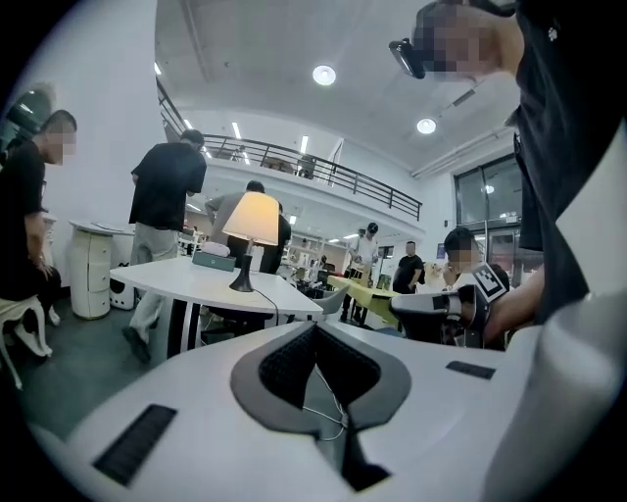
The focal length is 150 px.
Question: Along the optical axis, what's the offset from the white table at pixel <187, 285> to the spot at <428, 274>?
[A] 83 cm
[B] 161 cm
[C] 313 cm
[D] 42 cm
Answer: [C]

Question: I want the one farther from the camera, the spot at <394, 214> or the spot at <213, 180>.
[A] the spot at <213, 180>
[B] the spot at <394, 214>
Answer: [B]

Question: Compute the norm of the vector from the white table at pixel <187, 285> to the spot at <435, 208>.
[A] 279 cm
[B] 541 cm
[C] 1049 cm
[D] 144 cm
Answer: [B]

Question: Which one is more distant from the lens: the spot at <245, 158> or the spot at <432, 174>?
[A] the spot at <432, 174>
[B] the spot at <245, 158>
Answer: [A]

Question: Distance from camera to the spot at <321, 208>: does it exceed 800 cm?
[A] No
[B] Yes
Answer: [A]

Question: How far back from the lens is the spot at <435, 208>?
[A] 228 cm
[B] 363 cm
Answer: [B]

